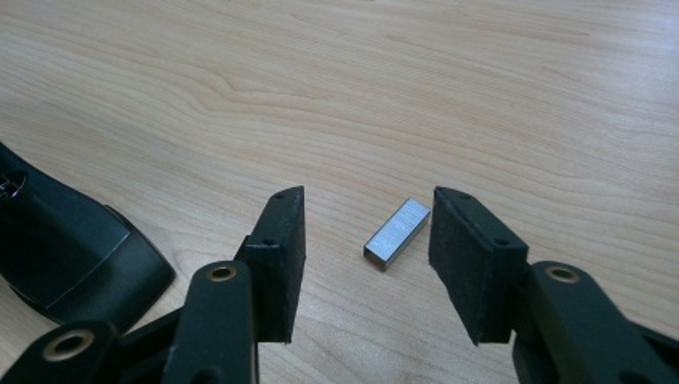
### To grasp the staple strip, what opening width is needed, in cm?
1.3 centimetres

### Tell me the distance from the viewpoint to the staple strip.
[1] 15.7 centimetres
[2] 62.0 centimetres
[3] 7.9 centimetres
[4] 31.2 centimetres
1

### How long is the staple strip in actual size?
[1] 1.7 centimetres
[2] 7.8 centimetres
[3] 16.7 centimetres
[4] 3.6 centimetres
4

